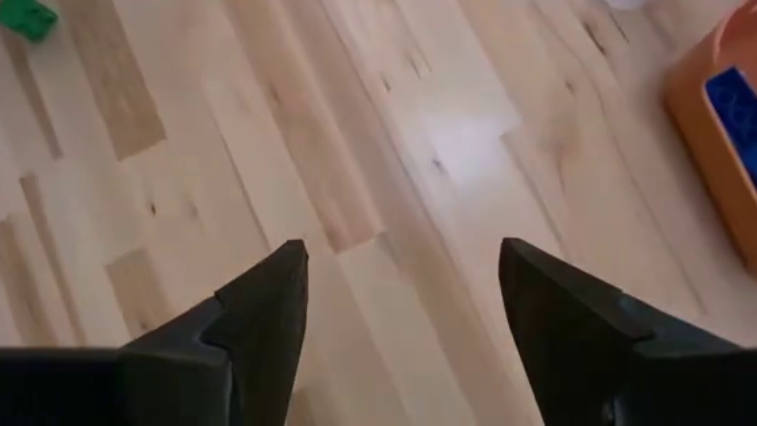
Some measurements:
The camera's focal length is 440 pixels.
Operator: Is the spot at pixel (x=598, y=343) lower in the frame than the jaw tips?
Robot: Yes.
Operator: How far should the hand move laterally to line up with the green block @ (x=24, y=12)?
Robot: Left: 287 mm.
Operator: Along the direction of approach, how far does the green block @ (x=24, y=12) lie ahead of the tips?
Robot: 289 mm.
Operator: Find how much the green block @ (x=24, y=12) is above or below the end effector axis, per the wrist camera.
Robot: Up: 66 mm.
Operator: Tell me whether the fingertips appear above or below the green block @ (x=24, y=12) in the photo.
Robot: Below.
